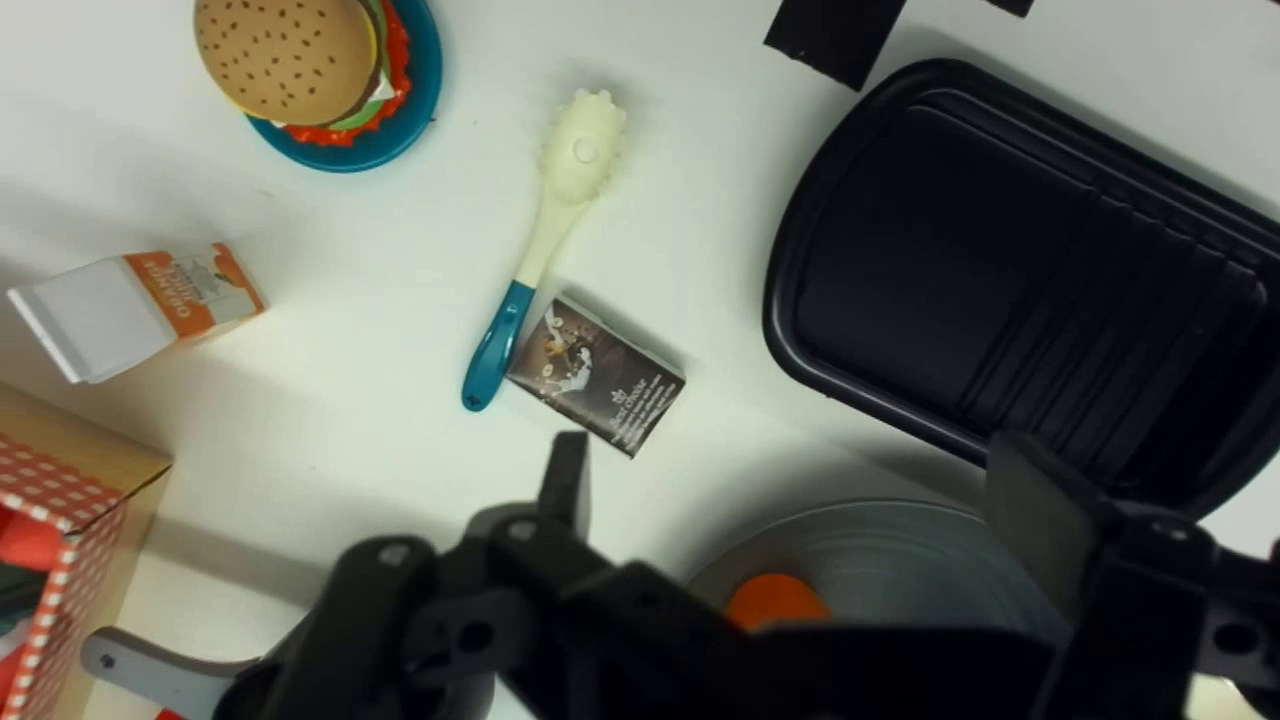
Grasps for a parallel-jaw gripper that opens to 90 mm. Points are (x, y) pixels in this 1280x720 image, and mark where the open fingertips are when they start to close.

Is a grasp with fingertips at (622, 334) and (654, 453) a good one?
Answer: No

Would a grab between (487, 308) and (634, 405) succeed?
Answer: No

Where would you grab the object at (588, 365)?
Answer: [[561, 425], [637, 312]]

